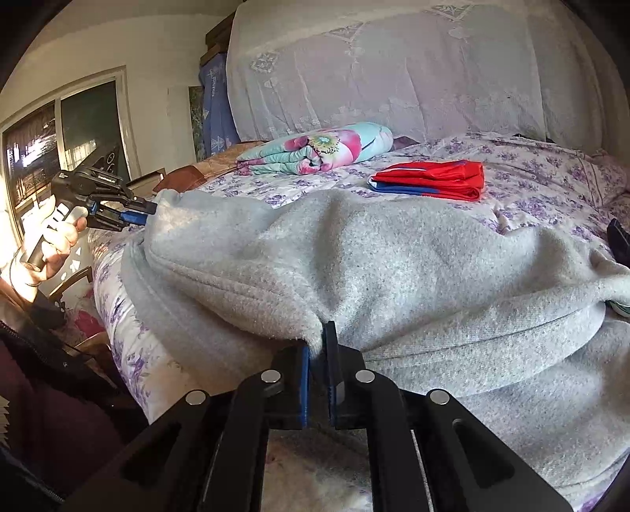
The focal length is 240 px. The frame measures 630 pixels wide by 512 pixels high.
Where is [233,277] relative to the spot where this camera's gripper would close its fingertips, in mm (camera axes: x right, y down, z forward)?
(-52, -31, 14)

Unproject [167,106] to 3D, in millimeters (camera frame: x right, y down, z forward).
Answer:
(-1143, -1236, 1285)

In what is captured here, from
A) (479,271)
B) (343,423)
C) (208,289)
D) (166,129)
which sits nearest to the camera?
(343,423)

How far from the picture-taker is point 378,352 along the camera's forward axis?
4.27 inches

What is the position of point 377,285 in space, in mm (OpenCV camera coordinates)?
(35, 10, 133)

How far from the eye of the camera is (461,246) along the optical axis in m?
0.132

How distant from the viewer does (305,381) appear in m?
0.077

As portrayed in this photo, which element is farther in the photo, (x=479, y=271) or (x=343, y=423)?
(x=479, y=271)

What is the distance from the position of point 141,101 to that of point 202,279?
1994mm

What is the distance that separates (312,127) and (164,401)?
113.3 cm

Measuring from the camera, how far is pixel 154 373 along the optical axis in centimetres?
13.2

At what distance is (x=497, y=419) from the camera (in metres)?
0.075

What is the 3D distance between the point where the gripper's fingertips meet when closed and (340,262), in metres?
0.045

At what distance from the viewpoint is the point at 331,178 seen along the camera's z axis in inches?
21.46

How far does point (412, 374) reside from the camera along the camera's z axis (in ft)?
0.322

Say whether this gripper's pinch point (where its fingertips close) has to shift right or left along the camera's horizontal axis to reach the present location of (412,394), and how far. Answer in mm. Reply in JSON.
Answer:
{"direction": "right", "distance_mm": 32}

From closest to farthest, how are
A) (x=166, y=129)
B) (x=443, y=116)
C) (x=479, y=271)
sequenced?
(x=479, y=271) < (x=443, y=116) < (x=166, y=129)

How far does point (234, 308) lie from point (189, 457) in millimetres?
97

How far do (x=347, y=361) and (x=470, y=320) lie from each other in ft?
0.216

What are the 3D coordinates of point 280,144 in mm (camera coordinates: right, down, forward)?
(-106, -373, 659)

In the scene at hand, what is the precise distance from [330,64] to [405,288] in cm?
104.2

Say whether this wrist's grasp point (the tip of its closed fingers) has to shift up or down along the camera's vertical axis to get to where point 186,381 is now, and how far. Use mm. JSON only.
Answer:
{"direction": "down", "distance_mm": 36}

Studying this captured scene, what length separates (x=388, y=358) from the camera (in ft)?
0.343

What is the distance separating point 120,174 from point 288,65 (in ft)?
4.616

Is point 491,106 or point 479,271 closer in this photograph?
point 479,271

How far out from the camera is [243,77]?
3.121 ft
